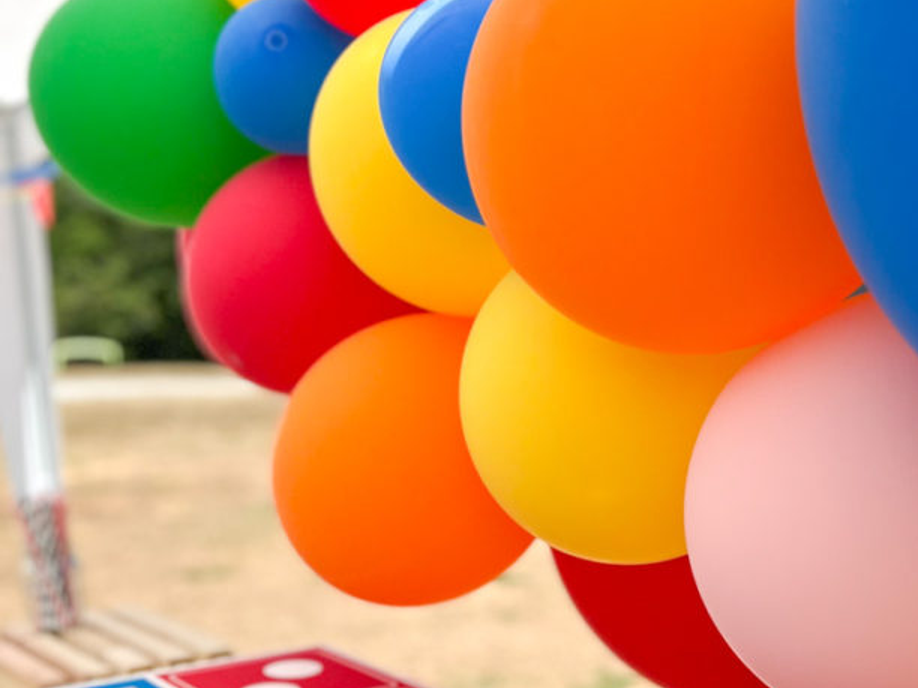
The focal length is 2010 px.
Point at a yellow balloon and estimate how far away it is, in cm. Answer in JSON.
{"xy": [389, 195], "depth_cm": 141.6}
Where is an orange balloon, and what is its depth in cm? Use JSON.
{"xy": [653, 128], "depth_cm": 108.3}
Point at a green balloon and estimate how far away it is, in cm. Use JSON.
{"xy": [137, 92], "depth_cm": 164.7}
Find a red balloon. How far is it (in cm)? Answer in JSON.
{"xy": [665, 630], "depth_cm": 145.0}
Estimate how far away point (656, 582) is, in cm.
145.0
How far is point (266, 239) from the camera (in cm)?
161.0
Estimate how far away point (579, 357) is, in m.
1.249
